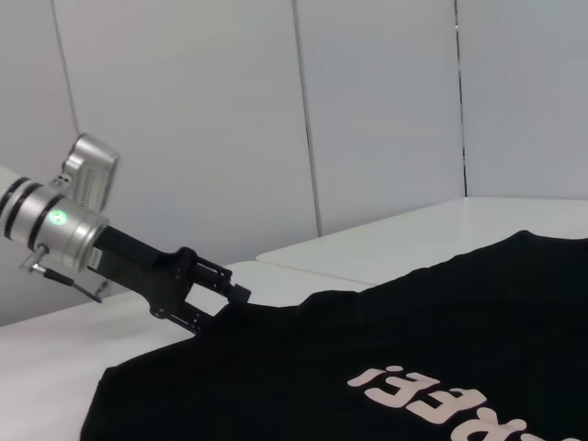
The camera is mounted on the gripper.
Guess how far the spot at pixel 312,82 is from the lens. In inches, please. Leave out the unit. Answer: 39.8
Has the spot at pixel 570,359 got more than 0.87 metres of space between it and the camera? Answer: Nope.
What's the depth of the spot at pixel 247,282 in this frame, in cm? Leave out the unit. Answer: 78.5
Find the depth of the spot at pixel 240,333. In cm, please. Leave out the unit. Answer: 56.6
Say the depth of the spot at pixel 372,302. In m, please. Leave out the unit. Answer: 0.632
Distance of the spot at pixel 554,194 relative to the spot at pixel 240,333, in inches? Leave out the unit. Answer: 31.4
